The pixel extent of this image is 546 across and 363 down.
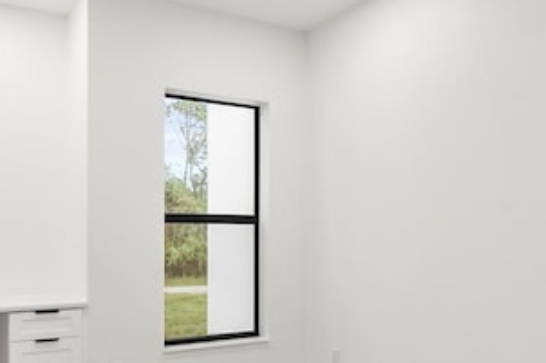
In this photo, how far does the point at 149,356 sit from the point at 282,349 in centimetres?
106

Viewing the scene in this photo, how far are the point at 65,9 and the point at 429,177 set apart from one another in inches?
102

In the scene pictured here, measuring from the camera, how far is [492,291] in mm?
2906

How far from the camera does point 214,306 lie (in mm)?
4134

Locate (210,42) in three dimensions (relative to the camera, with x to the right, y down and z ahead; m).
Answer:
(-0.44, -0.92, 3.87)

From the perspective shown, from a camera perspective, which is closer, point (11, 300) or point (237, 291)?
point (11, 300)

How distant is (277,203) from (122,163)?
1.21m

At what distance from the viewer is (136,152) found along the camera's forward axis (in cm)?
346

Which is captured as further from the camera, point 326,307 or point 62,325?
point 326,307

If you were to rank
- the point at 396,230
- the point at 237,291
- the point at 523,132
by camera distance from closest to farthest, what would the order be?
the point at 523,132 → the point at 396,230 → the point at 237,291

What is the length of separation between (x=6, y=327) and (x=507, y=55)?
3154mm

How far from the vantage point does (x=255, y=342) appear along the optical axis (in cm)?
381

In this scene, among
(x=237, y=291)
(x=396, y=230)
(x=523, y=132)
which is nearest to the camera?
(x=523, y=132)

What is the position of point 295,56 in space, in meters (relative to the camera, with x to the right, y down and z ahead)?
(0.14, -0.90, 4.29)

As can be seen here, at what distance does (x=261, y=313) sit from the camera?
3.95 m

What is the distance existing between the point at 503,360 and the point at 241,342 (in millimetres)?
1668

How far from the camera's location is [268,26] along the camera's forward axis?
418 centimetres

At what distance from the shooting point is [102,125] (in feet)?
11.0

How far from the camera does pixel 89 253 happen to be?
320 cm

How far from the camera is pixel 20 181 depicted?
11.6 ft

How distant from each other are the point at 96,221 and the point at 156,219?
0.40m

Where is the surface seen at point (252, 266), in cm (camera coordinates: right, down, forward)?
(-16, 64, 407)

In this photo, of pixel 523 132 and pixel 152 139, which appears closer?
pixel 523 132
